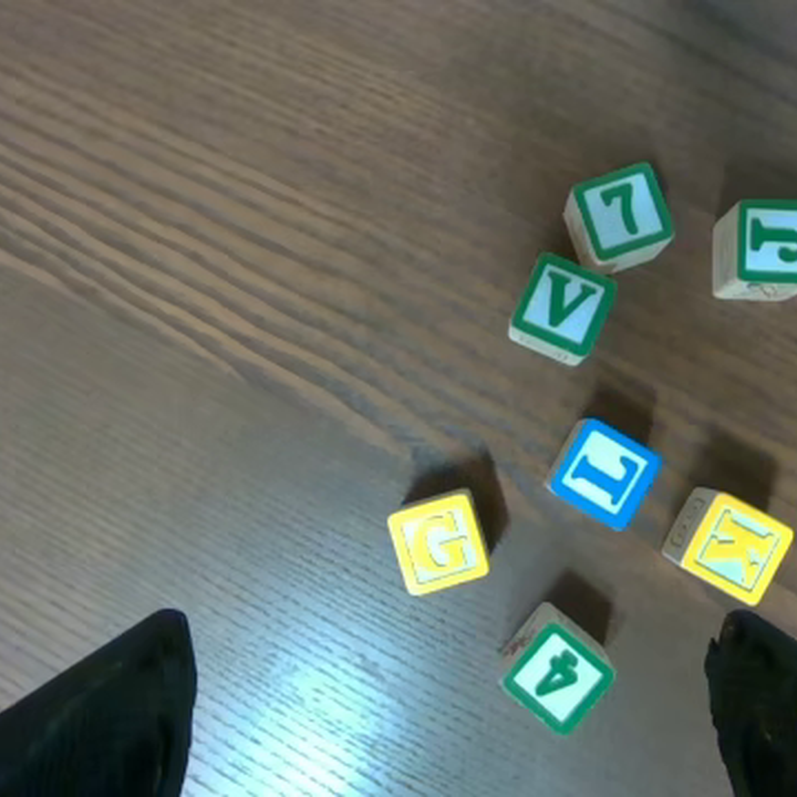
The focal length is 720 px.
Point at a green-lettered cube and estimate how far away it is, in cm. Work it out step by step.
Position in the image: (565, 302)
Endpoints: (543, 352), (580, 269)
Size in the image = √((580 - 543)² + (352 - 269)²) = 91 px
Real size ≈ 3.2 cm
Distance from the camera = focal length × real size / size in the image = 720 × 3.2 / 91 = 25.3 cm
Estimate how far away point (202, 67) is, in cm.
30.4
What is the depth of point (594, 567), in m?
0.281
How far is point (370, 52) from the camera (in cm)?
30.0
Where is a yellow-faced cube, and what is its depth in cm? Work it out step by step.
Position in the image: (437, 541)
Endpoints: (396, 555), (479, 531)
Size in the image = √((479 - 396)² + (555 - 531)²) = 86 px
Real size ≈ 3.1 cm
Distance from the camera = focal length × real size / size in the image = 720 × 3.1 / 86 = 26.0 cm
